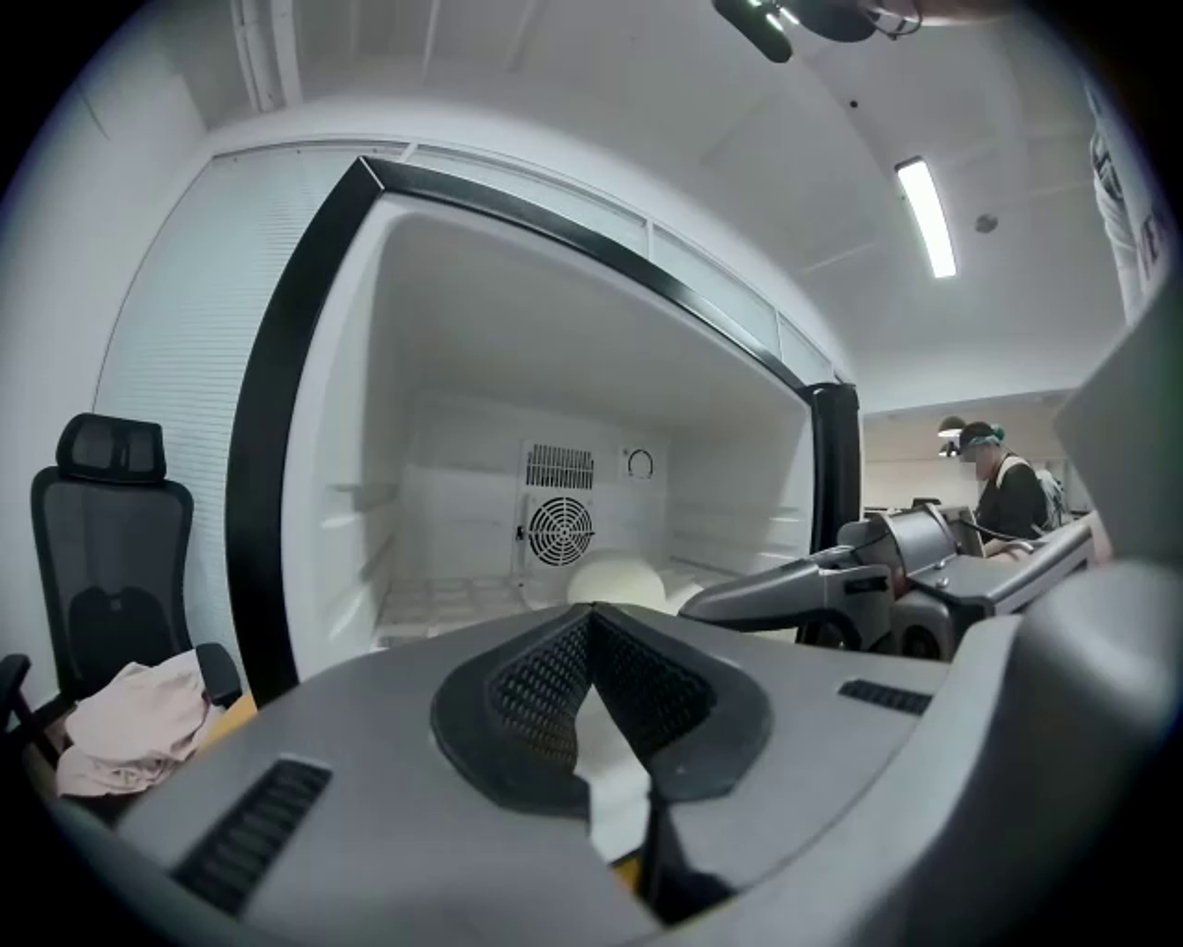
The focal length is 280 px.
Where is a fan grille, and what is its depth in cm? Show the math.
Pixel: (555, 533)
Endpoints: (535, 556), (585, 506)
Apparent size = sqrt((585 - 535)**2 + (556 - 506)**2) = 71 px
Physical size ~ 8.1 cm
Distance from the camera = focal length * physical size / apparent size = 280 * 8.1 / 71 = 31.9 cm
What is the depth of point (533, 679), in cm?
7.0
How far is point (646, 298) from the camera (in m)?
0.125
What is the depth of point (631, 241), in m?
1.008
